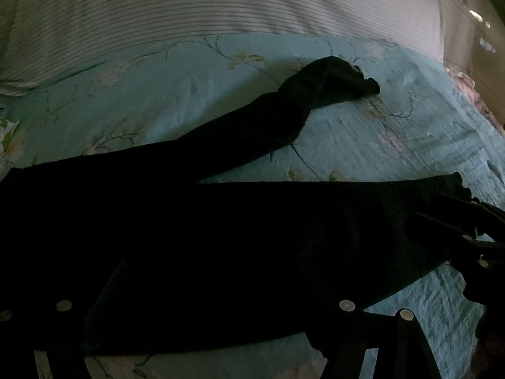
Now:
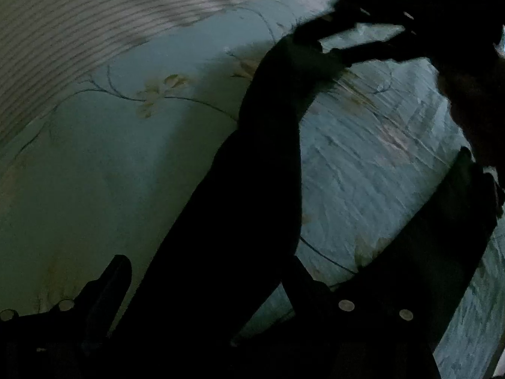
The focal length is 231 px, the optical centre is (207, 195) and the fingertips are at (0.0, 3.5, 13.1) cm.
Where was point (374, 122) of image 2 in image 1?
[380, 127]
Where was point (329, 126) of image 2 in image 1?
[344, 116]
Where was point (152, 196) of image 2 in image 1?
[215, 103]
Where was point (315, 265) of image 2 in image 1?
[299, 167]
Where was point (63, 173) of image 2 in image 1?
[166, 75]
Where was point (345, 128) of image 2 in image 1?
[355, 121]
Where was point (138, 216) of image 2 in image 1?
[202, 108]
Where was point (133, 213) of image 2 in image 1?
[200, 108]
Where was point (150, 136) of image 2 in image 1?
[228, 77]
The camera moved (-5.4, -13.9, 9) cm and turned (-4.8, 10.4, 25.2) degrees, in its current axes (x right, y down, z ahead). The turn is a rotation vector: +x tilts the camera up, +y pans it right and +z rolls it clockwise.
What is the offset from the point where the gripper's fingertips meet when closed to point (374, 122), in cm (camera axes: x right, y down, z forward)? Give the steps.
Match in image 1: (380, 127)
Lens distortion: noticeable, but triangulation still works here
Without the rotation = (380, 127) rotated by (4.8, -10.4, -25.2) degrees = (283, 58)
Disparity in x = 283 − 374 = -91 px
Pixels from centre = 283 − 207 = 76 px
Depth = (focal length × move right − pixels from centre × move ahead) ÷ disparity = (231 × (-5.4) − 76 × 9) ÷ (-91) = (-1247.4 − 684) ÷ (-91) = -1931.4 ÷ (-91) = 21.2 cm
Right of the camera ≈ 20.0 cm
Down from the camera ≈ -8.7 cm
Offset = (right, down, depth) − fingertips = (20.0, -8.7, 21.2) − (0.0, 3.5, 13.1) = (20.0, -12.2, 8.1) cm
Would the fingertips close on that exact spot? no
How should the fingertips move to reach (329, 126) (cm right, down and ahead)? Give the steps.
Match in image 1: (344, 116)
Lens distortion: noticeable, but triangulation still works here
Without the rotation = (344, 116) rotated by (4.8, -10.4, -25.2) degrees = (250, 60)
Disparity in x = 250 − 329 = -79 px
Pixels from centre = 250 − 207 = 43 px
Depth = (focal length × move right − pixels from centre × move ahead) ÷ disparity = (231 × (-5.4) − 43 × 9) ÷ (-79) = (-1247.4 − 387) ÷ (-79) = -1634.4 ÷ (-79) = 20.7 cm
Right of the camera ≈ 12.5 cm
Down from the camera ≈ -7.1 cm
Offset = (right, down, depth) − fingertips = (12.5, -7.1, 20.7) − (0.0, 3.5, 13.1) = (12.5, -10.6, 7.6) cm
Would the fingertips close on that exact spot? no
